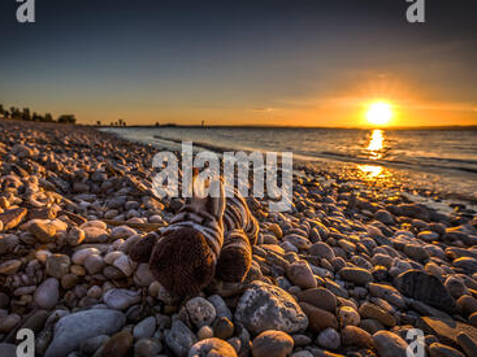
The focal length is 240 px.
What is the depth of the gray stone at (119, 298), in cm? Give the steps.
Opposite edges: (102, 298), (140, 300)
True size ≈ 4.8 cm
Size in the image = √((140 - 102)² + (300 - 298)²) = 38 px
Distance = focal length × true size / size in the image = 240 × 4.8 / 38 = 30.3 cm
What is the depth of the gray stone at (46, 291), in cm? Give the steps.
Opposite edges: (48, 278), (48, 309)
True size ≈ 4.2 cm
Size in the image = 309 - 278 = 31 px
Distance = focal length × true size / size in the image = 240 × 4.2 / 31 = 32.5 cm
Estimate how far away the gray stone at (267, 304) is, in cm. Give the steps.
Opposite edges: (234, 316), (306, 316)
True size ≈ 8.9 cm
Size in the image = 306 - 234 = 72 px
Distance = focal length × true size / size in the image = 240 × 8.9 / 72 = 29.7 cm
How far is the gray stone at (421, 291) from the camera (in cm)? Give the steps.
Opposite edges: (394, 280), (455, 304)
True size ≈ 11.3 cm
Size in the image = √((455 - 394)² + (304 - 280)²) = 66 px
Distance = focal length × true size / size in the image = 240 × 11.3 / 66 = 41.1 cm
